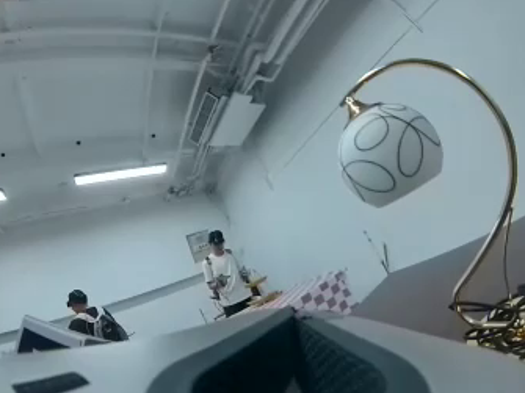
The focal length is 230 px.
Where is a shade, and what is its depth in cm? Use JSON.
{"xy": [387, 154], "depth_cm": 21.8}
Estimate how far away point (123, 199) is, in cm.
337.9
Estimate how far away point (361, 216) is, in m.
2.256
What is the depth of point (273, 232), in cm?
348.8
